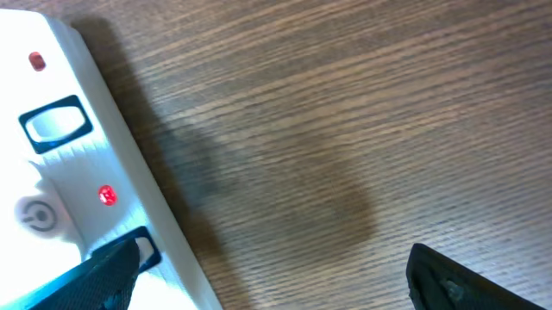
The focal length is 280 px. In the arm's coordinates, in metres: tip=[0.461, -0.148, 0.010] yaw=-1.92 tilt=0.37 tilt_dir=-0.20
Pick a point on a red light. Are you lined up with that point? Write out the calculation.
Red light: pixel (106, 193)
Spot straight below the gripper: (276, 234)
Offset right in the image ≈ -0.061 m
Offset up in the image ≈ 0.019 m
Image right, in the arm's axes = (cos(yaw), sin(yaw)) = (cos(-1.92), sin(-1.92)) = (-0.342, -0.940)
Image up, in the arm's axes = (-sin(yaw), cos(yaw)) = (0.940, -0.342)
Move = offset right * image right + offset up * image up = -0.061 * (-0.342, -0.940) + 0.019 * (0.940, -0.342) = (0.039, 0.051) m
Target = tip + move = (0.461, -0.148) + (0.039, 0.051) = (0.500, -0.097) m
Distance to move = sqrt(0.039^2 + 0.051^2) = 0.064 m
Lined up (within 0.02 m)? 0.064 >= 0.02, so no
